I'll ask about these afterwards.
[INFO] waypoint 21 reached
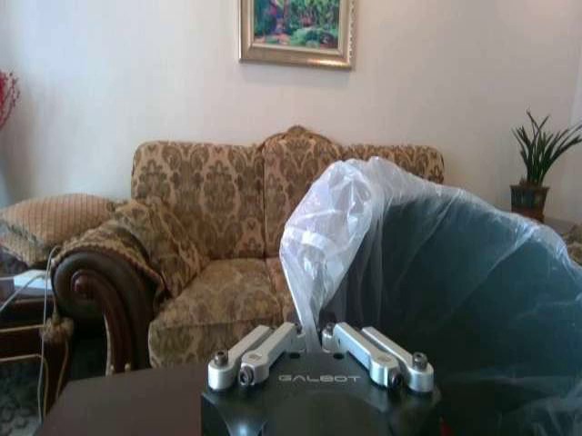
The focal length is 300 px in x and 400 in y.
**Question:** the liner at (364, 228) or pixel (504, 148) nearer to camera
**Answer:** The liner at (364, 228), by the look of it.

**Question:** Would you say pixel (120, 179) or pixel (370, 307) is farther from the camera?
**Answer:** Probably pixel (120, 179).

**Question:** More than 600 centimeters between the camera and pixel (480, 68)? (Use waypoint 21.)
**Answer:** no

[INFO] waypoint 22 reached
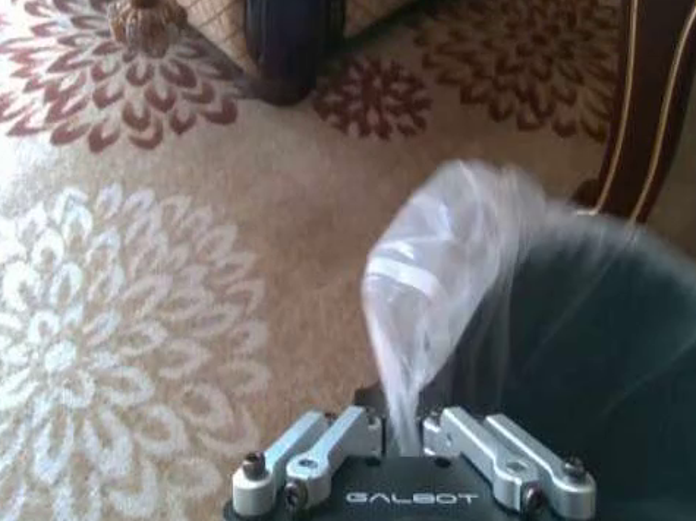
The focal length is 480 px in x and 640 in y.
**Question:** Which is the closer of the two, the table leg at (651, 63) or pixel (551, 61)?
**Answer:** The table leg at (651, 63) is nearer.

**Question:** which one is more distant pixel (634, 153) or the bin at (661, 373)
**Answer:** Pixel (634, 153) is the more distant one.

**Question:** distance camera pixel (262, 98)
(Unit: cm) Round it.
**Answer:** About 83 centimeters.

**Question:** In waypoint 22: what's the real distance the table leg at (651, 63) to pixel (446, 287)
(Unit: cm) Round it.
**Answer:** Approximately 46 centimeters.

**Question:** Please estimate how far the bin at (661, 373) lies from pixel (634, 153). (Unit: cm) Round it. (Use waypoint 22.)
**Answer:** Around 40 centimeters.

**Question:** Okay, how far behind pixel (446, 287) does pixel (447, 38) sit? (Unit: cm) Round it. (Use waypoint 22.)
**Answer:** Close to 80 centimeters.

